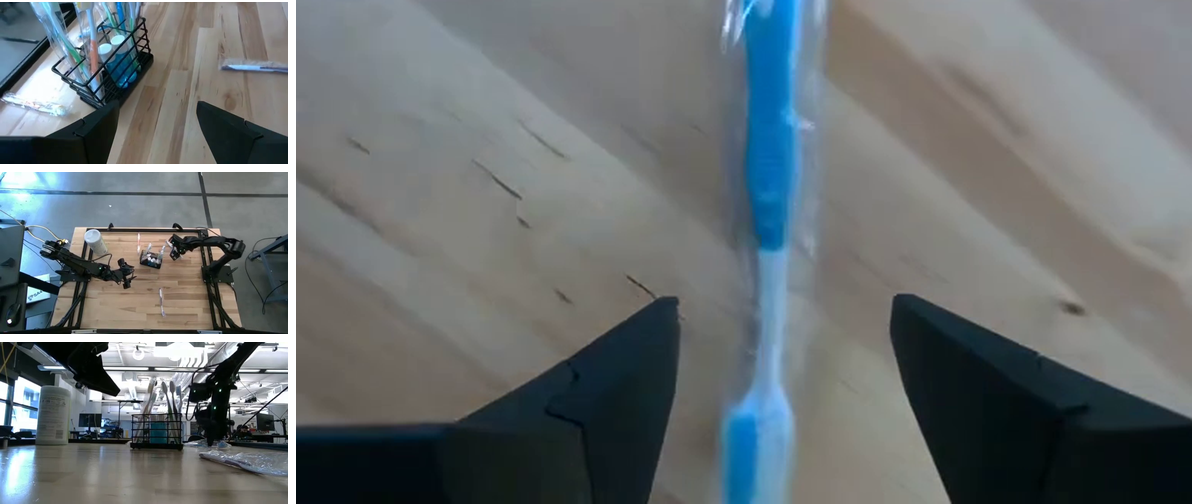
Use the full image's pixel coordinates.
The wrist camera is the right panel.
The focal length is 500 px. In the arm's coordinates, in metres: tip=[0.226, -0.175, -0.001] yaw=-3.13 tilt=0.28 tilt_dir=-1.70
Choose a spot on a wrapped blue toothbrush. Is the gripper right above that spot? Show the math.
Wrapped blue toothbrush: pixel (768, 167)
Spot straight below the gripper: (796, 312)
Offset right in the picture ≈ -0.007 m
Offset up in the picture ≈ 0.031 m
Picture right, in the arm's axes = (cos(yaw), sin(yaw)) = (cos(-3.13), sin(-3.13)) = (-1.000, -0.012)
Picture up, in the arm's axes = (-sin(yaw), cos(yaw)) = (0.012, -1.000)
Move = offset right × picture right + offset up × picture up = -0.007 × (-1.000, -0.012) + 0.031 × (0.012, -1.000) = (0.007, -0.031) m
New position = tip + move = (0.226, -0.175) + (0.007, -0.031) = (0.233, -0.206) m
Length of the move = √(0.007² + (-0.031)²) = 0.032 m
Lined up (within 0.02 m)? 0.032 ≥ 0.02, so no
